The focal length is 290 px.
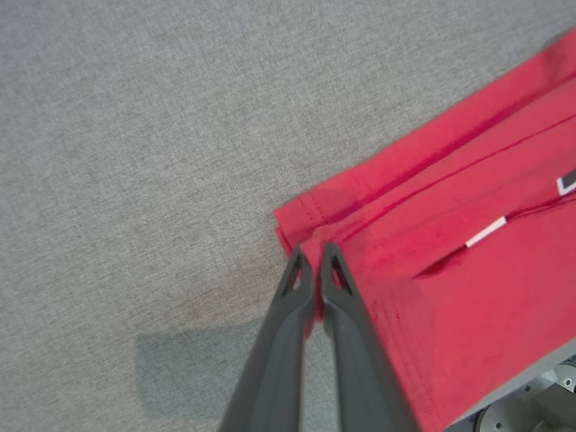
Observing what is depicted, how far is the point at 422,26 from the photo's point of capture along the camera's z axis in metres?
0.140

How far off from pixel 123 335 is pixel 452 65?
20.6 centimetres

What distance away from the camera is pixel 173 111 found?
0.468 feet

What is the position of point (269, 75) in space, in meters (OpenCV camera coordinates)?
(-0.008, -0.066, 0.141)

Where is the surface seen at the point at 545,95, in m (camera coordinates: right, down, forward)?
(0.127, -0.060, 0.130)

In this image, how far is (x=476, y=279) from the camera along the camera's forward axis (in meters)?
0.131

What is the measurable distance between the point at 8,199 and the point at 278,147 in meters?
0.127

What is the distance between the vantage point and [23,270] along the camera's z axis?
145 mm

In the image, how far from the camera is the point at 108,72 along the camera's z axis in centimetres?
14.5

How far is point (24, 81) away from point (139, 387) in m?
0.153

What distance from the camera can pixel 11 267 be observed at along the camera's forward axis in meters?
0.146

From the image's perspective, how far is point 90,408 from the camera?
14.3 cm

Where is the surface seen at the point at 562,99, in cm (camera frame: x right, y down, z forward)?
(13.4, -5.8, 12.7)

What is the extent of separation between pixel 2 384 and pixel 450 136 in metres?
0.248

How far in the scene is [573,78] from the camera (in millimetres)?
130

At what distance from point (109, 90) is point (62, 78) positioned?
0.075 ft

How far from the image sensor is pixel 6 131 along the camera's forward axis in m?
0.147

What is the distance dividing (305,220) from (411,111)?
0.075 m
